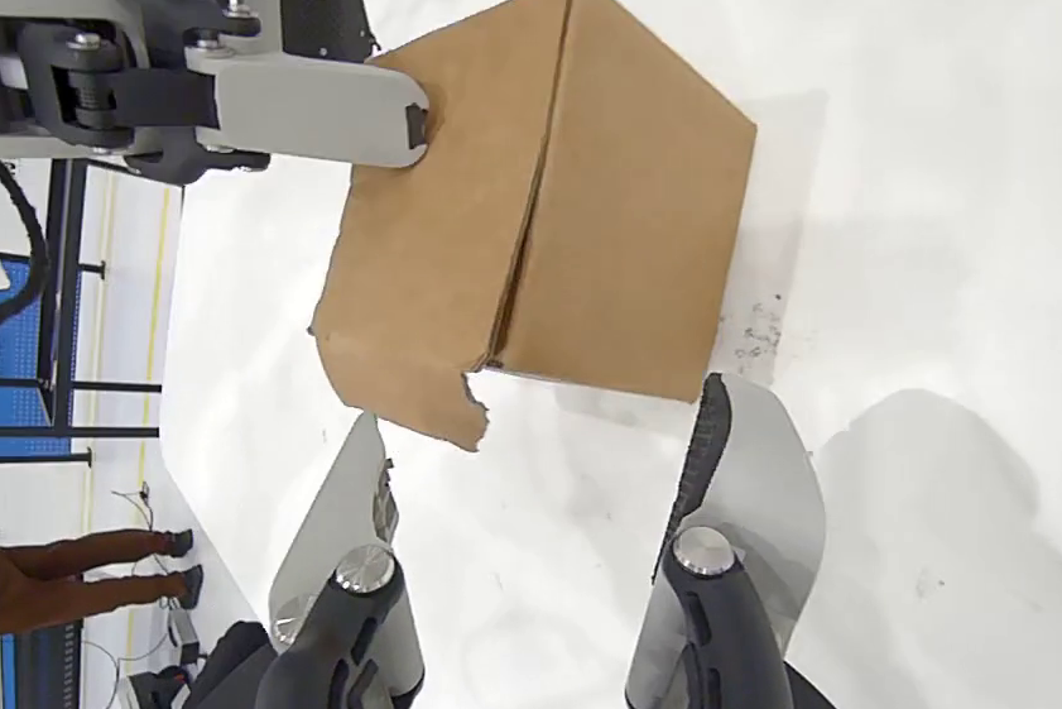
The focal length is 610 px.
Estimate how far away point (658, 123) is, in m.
0.141
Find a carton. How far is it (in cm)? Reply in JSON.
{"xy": [584, 193], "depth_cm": 13.0}
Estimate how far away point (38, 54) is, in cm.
12.8
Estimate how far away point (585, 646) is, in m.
0.211
